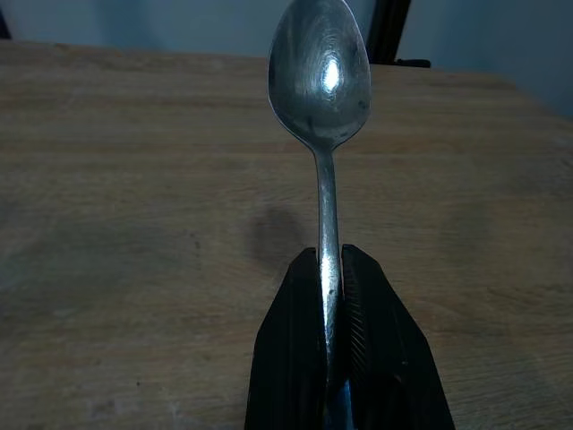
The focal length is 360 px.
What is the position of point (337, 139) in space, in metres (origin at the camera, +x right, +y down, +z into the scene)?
(0.018, -0.025, 0.125)

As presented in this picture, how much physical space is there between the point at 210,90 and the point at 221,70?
0.064 m

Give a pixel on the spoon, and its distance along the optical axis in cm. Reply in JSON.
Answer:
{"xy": [320, 67], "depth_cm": 12.2}

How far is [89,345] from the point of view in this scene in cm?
17.0

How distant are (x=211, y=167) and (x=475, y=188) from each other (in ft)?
0.742

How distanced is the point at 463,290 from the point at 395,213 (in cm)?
7.4

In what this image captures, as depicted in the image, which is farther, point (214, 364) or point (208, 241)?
point (208, 241)

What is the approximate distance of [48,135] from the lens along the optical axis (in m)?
0.301

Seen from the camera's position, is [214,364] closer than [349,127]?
No

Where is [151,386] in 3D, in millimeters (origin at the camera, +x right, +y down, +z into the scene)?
(-60, 78, 158)

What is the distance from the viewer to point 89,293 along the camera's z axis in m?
0.192

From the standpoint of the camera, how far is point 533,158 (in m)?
0.370

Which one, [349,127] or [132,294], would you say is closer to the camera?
[349,127]

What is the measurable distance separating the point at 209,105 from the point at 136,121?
7.5 cm

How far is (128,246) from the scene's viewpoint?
22.0 centimetres

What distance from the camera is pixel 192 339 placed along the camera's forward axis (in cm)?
17.8

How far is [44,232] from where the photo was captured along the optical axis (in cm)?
22.1

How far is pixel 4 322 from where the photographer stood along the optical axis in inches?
6.88
